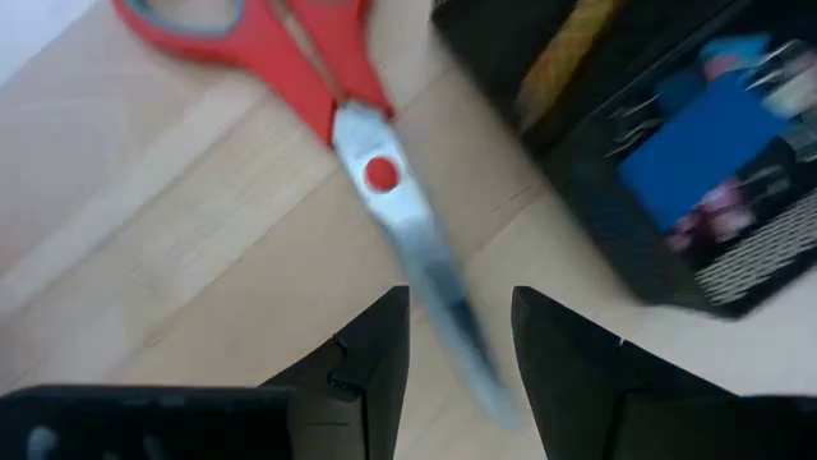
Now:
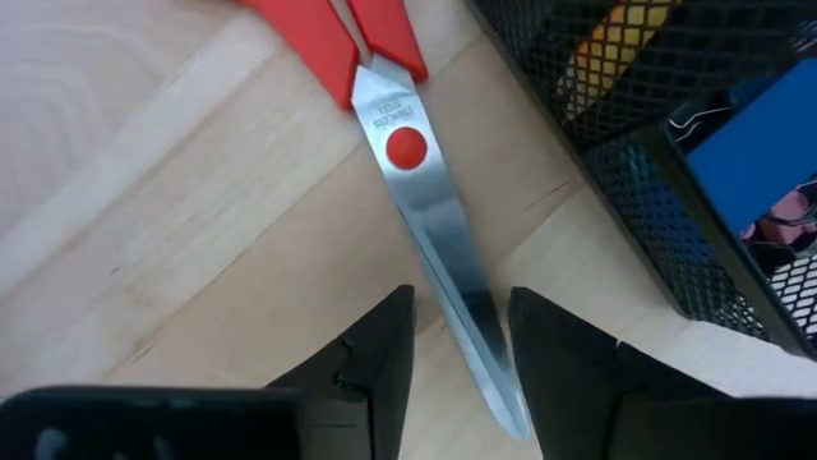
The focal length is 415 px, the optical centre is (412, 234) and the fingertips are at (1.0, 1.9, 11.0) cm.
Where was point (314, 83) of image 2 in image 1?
[298, 123]
